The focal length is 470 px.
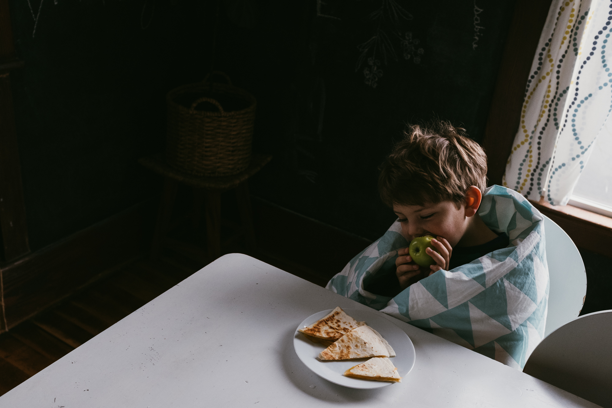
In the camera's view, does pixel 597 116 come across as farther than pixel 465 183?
Yes

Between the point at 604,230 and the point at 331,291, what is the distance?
111 cm

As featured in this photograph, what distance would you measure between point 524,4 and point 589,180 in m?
0.66

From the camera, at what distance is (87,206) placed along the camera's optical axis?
6.64 ft

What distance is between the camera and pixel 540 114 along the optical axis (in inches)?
63.7

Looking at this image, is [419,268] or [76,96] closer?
[419,268]

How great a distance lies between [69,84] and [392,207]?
4.38 feet

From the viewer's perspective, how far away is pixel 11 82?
1607 mm

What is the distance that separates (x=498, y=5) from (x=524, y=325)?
1.13 meters

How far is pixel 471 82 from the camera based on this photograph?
1.74 m

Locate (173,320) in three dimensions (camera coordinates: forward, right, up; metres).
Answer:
(0.91, -0.25, -0.22)

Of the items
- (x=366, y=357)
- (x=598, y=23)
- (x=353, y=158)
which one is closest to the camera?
(x=366, y=357)

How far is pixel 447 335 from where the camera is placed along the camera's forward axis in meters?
1.01

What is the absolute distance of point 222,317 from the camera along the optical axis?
93cm

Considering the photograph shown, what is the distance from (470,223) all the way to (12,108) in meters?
1.54

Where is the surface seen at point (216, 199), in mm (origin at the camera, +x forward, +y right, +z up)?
(2055, -388, 21)

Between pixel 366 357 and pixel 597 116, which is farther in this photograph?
pixel 597 116

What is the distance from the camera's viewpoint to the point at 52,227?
6.28 feet

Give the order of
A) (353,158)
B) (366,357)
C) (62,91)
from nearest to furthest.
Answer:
(366,357)
(62,91)
(353,158)

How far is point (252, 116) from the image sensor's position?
2039mm

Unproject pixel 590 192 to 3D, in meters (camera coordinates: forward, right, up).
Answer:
(1.71, 1.03, 0.04)

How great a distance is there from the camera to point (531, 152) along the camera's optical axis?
5.48 feet

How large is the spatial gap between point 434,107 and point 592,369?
120 cm
